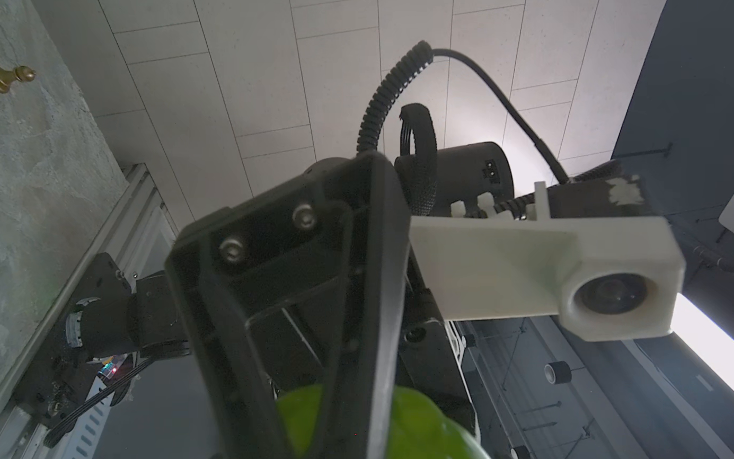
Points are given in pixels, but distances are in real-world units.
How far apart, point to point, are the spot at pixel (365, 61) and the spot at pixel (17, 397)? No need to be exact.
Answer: 22 inches
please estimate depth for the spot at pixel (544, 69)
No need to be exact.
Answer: 25 inches
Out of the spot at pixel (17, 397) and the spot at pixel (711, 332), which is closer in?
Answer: the spot at pixel (17, 397)
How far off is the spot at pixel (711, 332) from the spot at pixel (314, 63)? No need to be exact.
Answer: 29 inches
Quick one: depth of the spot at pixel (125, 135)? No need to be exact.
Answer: 23 inches
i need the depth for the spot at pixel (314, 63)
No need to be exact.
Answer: 23 inches
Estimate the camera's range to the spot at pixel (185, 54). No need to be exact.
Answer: 21 inches
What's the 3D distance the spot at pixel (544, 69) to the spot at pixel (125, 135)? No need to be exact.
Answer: 27 inches
